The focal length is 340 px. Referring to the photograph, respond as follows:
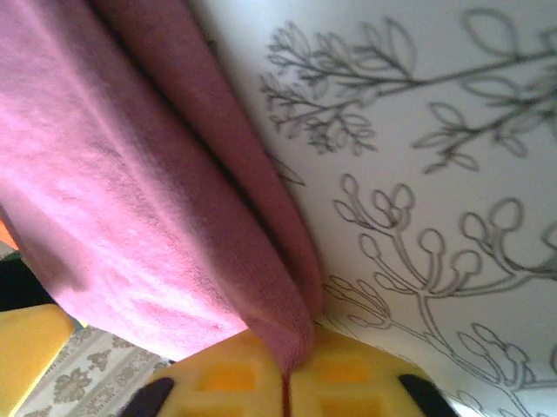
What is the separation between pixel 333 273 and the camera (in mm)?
70

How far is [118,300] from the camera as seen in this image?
12.3cm

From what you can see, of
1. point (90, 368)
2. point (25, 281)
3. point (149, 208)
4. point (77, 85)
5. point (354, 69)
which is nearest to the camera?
point (354, 69)

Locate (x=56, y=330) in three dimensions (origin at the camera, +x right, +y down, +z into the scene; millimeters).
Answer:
(-90, 49, 135)

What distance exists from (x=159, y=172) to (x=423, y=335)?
5.7 centimetres

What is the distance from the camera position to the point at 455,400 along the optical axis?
2.81 inches

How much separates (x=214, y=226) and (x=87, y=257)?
78 mm

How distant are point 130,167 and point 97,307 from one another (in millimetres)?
100

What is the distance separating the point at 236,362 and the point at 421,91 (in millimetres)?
62

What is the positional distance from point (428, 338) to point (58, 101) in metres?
0.091

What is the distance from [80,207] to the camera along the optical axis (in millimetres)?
94

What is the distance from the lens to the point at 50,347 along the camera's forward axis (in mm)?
133

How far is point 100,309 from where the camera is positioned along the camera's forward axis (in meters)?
0.137

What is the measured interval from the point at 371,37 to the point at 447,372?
2.51 inches

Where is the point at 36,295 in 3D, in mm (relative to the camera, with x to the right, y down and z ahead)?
(-152, 55, 209)

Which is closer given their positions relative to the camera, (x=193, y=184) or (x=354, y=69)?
(x=354, y=69)

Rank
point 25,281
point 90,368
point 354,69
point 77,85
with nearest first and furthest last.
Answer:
point 354,69
point 77,85
point 25,281
point 90,368

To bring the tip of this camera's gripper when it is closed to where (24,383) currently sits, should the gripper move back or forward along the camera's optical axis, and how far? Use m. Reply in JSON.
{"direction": "forward", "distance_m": 0.032}

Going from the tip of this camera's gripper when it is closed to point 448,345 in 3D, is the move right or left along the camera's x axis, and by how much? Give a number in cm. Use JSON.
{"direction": "right", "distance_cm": 2.9}

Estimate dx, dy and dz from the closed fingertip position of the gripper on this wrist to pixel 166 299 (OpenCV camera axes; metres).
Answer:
(-0.037, -0.007, 0.012)

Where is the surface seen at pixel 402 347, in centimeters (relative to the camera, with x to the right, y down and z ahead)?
(2.6, 2.9, 7.1)

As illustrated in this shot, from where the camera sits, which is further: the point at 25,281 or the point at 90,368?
the point at 90,368

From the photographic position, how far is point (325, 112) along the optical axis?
4.5 centimetres

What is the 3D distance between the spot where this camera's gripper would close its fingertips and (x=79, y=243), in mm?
75

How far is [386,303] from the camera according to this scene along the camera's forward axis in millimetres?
64

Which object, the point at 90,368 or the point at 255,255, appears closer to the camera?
the point at 255,255

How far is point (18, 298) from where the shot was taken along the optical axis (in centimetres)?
20.8
